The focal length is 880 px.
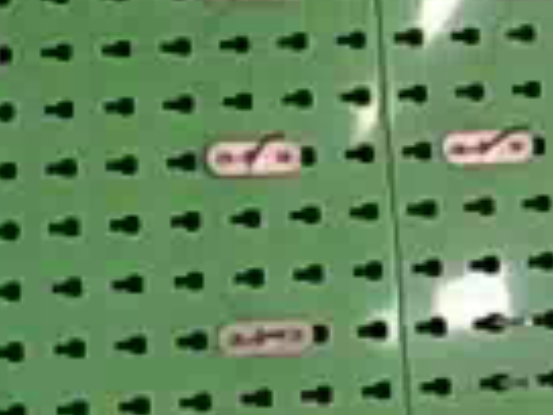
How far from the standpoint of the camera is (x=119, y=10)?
0.76 m

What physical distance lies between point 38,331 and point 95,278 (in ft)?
0.21

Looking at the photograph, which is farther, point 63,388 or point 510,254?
point 510,254

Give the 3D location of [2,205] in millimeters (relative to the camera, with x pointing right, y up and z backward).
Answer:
(-227, 1, -721)

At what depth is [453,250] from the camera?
0.75 metres

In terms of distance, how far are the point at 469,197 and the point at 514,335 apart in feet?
0.40

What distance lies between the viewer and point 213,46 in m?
0.76

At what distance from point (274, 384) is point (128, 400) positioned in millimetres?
120

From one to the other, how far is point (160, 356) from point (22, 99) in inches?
9.58

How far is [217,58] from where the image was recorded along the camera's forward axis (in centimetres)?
76.0

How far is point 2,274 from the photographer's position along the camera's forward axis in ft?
2.33

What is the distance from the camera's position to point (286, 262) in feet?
2.40

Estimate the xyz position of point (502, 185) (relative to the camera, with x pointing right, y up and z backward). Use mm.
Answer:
(192, 17, -761)

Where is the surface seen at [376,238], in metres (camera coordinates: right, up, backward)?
(0.083, -0.027, -0.743)

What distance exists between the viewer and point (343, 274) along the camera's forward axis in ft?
2.41

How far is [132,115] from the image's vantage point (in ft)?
2.44

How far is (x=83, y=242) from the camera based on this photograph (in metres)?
0.72

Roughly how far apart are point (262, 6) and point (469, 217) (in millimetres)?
253

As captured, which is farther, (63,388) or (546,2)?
(546,2)

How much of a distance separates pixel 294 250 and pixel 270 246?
0.02 m
